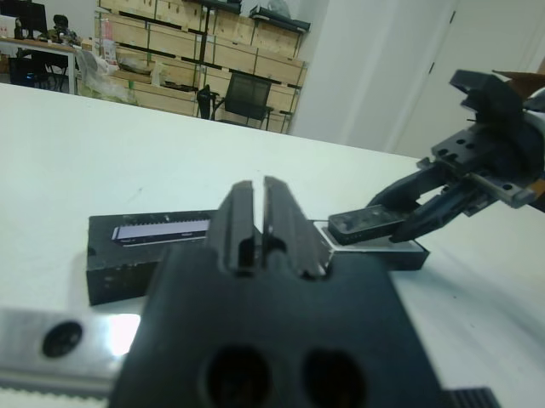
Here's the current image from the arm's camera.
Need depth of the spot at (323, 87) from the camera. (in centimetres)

198.5 cm

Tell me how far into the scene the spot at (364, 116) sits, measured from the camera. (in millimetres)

2181 mm

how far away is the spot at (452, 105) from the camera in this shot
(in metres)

1.993 m

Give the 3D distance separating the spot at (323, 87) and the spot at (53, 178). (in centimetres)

208.1 cm

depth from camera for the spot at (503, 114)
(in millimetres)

189 mm

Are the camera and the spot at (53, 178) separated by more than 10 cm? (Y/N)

Y

